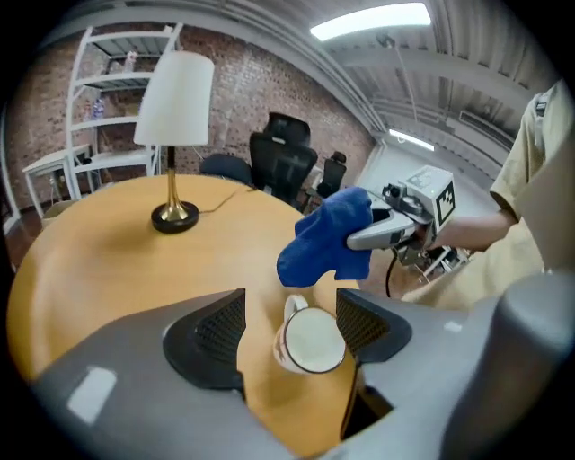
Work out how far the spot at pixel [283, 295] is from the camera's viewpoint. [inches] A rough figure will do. 10 inches.
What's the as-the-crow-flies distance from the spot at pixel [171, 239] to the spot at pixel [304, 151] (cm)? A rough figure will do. 82 centimeters.
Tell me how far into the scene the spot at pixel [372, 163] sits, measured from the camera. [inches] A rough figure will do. 150 inches.
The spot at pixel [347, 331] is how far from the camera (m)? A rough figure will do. 0.07 meters.
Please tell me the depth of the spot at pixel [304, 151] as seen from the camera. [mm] 785 millimeters.
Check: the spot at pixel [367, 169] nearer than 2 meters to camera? No.
